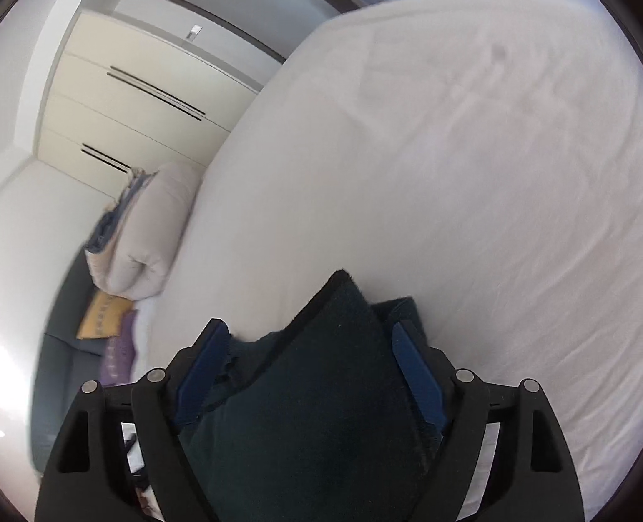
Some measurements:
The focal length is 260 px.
[request] Is it the white bed sheet near column 463, row 195 or the spot at pixel column 404, row 53 that's farther from the camera?
[reply] the spot at pixel column 404, row 53
[request] Tell me the distance from the viewpoint to the spot at pixel column 94, row 333.
[reply] 1012 millimetres
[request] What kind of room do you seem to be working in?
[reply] It looks like a bedroom, with a bed and pale cabinets.
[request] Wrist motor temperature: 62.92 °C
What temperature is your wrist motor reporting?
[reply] 62.92 °C
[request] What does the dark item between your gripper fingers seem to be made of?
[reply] It seems to be made of soft fabric.
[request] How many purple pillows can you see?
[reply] One
